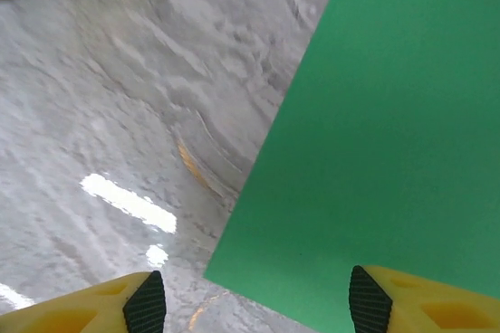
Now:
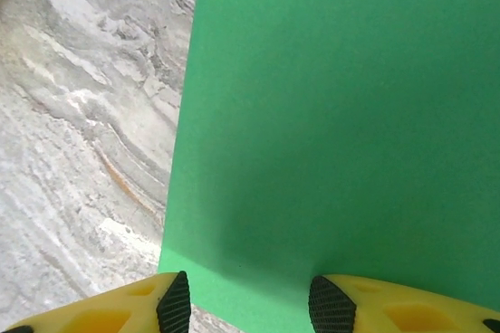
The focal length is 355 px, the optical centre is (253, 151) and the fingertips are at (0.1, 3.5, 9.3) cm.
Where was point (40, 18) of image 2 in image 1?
[149, 6]
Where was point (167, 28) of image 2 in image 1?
[283, 41]
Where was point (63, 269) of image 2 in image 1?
[81, 258]
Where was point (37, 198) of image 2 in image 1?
[73, 178]
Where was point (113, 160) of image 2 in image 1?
[190, 145]
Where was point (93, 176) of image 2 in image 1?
[160, 159]
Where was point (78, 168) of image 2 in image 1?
[142, 150]
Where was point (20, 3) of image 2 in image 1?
out of view
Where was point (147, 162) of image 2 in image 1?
[229, 149]
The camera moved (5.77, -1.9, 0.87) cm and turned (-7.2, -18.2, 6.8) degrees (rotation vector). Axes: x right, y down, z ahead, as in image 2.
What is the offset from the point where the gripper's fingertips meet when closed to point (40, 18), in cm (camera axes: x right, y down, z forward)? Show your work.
Same point in image 1: (149, 6)
Lens distortion: small
Without the rotation = (149, 6) rotated by (7.2, 18.2, -6.8) degrees = (243, -33)
Parallax in x = 243 − 40 = 203 px
Pixels from centre = 243 − 253 = -10 px
Depth = (focal length × move right − pixels from centre × move ahead) / parallax = (355 × 5.77 − (-10) × 0.87) / 203 = (2048.35 − (-8.7)) / 203 = 2057.05 / 203 = 10.1 cm
Right of the camera = (x − centre x) × depth / focal length = (40 − 253) × 10.1 / 355 = -6.1 cm
Down from the camera = (y − centre y) × depth / focal length = (18 − 151) × 10.1 / 355 = -3.8 cm
Offset = (right, down, depth) − fingertips = (-6.1, -3.8, 10.1) − (0.1, 3.5, 9.3) = (-6.2, -7.3, 0.8) cm
Between the fingers? no
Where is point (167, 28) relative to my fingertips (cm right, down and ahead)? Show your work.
Same point in image 1: (283, 41)
Lens distortion: small
Without the rotation = (283, 41) rotated by (7.2, 18.2, -6.8) degrees = (390, -32)
Parallax in x = 390 − 167 = 223 px
Pixels from centre = 390 − 253 = 137 px
Depth = (focal length × move right − pixels from centre × move ahead) / parallax = (355 × 5.77 − 137 × 0.87) / 223 = (2048.35 − 119.19) / 223 = 1929.16 / 223 = 8.7 cm
Right of the camera = (x − centre x) × depth / focal length = (167 − 253) × 8.7 / 355 = -2.1 cm
Down from the camera = (y − centre y) × depth / focal length = (28 − 151) × 8.7 / 355 = -3.0 cm
Offset = (right, down, depth) − fingertips = (-2.1, -3.0, 8.7) − (0.1, 3.5, 9.3) = (-2.2, -6.5, -0.6) cm
Between the fingers? no
